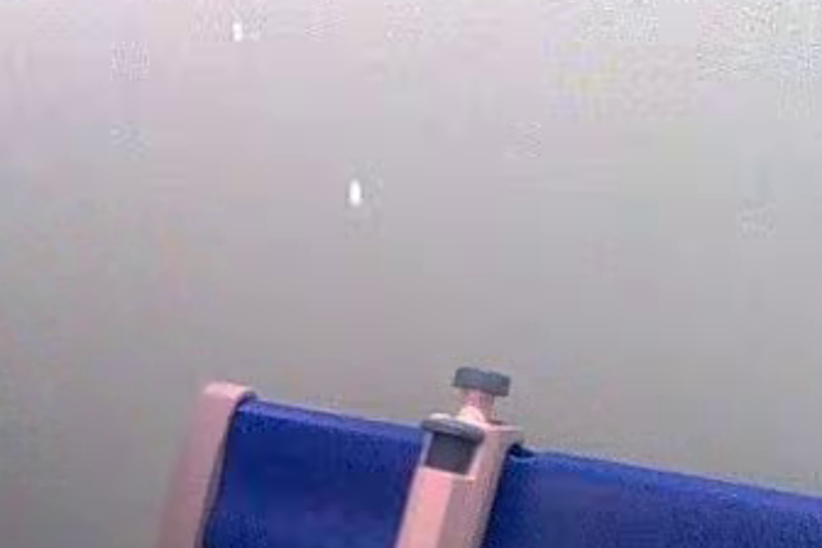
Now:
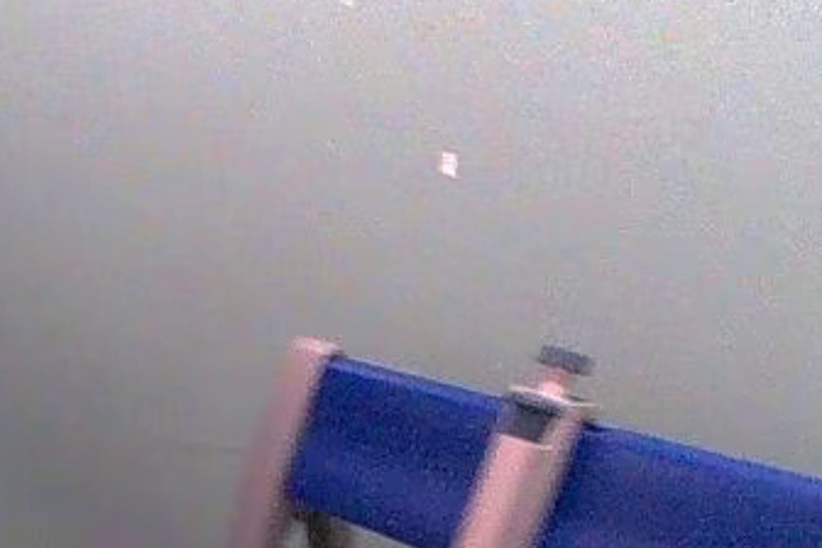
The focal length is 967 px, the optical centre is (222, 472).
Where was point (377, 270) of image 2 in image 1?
[293, 309]
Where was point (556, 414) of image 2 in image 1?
[477, 440]
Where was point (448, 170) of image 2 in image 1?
[356, 199]
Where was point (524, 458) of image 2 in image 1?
[448, 491]
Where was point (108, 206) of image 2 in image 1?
[17, 266]
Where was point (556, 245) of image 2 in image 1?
[472, 268]
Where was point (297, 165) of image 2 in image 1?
[202, 208]
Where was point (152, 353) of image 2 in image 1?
[72, 415]
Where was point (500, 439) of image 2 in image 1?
[421, 472]
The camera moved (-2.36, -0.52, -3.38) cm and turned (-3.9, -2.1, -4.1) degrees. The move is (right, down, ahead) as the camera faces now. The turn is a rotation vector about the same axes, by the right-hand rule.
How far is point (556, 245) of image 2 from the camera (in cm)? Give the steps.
In image 1: (472, 268)
Lens distortion: small
With the camera's turn undone = (472, 268) rotated by (3.9, 2.1, 4.1) degrees = (531, 216)
Disparity in y = 216 - 245 = -29 px
Pixels from centre = 216 - 472 = -256 px
Depth = (focal length × move down - pixels from centre × move ahead) / disparity = (967 × (-0.52) - (-256) × (-3.38)) / (-29) = (-502.84 - 865.28) / (-29) = -1368.12 / (-29) = 47.2 cm
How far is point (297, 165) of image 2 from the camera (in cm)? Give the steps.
In image 1: (202, 208)
Lens distortion: small
With the camera's turn undone = (202, 208) rotated by (3.9, 2.1, 4.1) degrees = (259, 136)
Disparity in x = 259 - 297 = -38 px
Pixels from centre = 259 - 222 = 37 px
Depth = (focal length × move right - pixels from centre × move ahead) / disparity = (967 × (-2.36) - 37 × (-3.38)) / (-38) = (-2282.12 - (-125.06)) / (-38) = -2157.06 / (-38) = 56.8 cm
